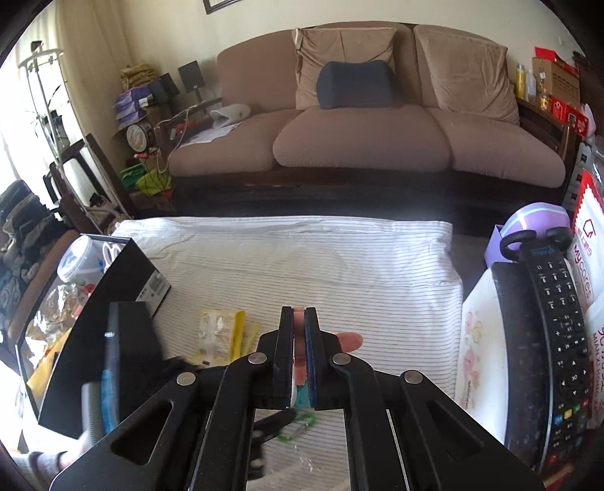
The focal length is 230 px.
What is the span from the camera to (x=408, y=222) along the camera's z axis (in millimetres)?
289

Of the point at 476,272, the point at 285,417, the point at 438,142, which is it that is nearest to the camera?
the point at 285,417

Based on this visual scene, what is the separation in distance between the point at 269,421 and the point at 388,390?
5.13 inches

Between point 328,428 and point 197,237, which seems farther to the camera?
point 197,237

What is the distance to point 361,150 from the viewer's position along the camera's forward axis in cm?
69.8

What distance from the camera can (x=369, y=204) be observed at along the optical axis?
33.50 inches

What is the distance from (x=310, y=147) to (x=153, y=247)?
23.39 inches

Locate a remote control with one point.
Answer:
(558, 321)

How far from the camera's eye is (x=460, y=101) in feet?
2.410

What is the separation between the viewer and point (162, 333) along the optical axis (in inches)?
11.51

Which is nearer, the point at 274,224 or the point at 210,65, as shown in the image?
the point at 274,224

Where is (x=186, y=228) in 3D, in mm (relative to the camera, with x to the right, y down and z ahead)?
(-228, -45, 443)

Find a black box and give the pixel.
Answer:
(94, 325)

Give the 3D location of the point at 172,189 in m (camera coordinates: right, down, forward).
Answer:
(-0.756, -0.368, 1.233)

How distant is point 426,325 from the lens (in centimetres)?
23.0

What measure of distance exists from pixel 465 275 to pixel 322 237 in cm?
21.9

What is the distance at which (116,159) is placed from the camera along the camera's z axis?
52.00 inches

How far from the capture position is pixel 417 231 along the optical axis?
28.0cm

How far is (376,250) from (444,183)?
59.3 centimetres
